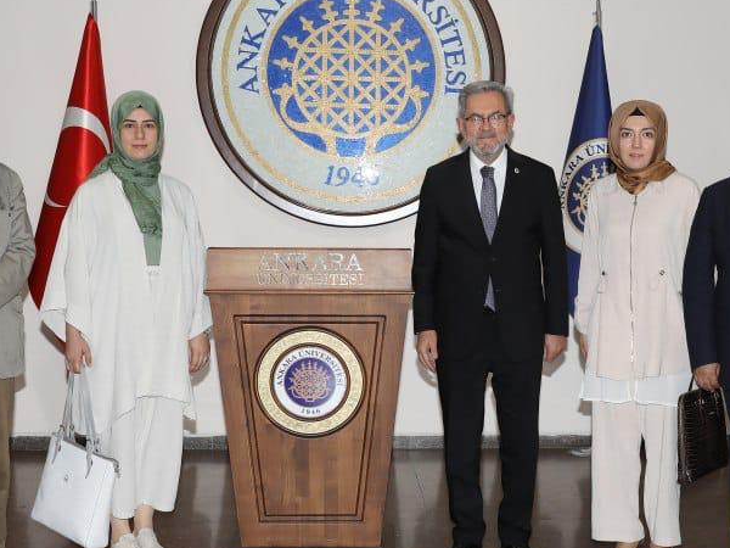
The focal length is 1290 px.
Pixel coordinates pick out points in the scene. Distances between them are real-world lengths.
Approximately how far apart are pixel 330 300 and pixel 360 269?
148 millimetres

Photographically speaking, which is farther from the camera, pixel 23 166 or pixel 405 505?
pixel 23 166

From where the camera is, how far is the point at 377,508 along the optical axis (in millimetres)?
4559

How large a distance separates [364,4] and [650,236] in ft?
9.95

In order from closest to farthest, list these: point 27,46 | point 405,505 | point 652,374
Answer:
1. point 652,374
2. point 405,505
3. point 27,46

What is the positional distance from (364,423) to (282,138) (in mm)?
2605

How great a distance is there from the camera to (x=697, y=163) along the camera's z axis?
22.4 ft

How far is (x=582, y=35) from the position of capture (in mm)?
6771

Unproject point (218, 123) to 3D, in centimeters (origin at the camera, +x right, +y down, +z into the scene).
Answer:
(-75, -78, 675)

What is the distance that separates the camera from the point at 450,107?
6.74 metres

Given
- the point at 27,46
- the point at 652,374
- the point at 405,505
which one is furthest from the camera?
the point at 27,46

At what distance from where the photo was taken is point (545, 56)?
677cm

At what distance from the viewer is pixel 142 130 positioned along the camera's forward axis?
174 inches

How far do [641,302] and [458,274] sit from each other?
631 millimetres

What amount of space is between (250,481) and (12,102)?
309cm

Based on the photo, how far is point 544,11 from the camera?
6.76 m

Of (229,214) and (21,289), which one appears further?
(229,214)

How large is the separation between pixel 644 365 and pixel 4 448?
86.2 inches

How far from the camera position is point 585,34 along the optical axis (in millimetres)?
6770

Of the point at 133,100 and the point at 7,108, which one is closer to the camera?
the point at 133,100

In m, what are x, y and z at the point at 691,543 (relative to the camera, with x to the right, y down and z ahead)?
(1.24, 1.03, 4.80)

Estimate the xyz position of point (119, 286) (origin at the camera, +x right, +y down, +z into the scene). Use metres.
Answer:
(-0.82, 0.04, 4.42)

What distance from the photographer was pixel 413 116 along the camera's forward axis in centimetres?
677
